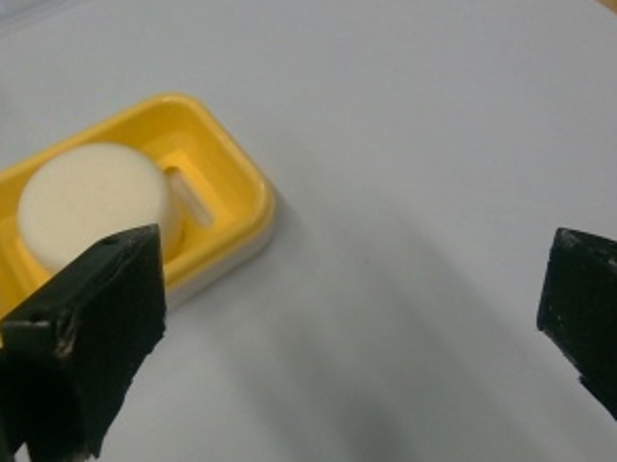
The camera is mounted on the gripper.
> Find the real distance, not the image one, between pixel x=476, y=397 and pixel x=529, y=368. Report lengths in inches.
1.2 inches
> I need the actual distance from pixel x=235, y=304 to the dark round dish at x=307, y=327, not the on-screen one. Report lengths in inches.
The camera can't see the dark round dish from here.
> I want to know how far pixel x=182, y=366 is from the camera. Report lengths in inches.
8.2 inches
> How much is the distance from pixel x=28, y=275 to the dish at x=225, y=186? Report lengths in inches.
4.0 inches
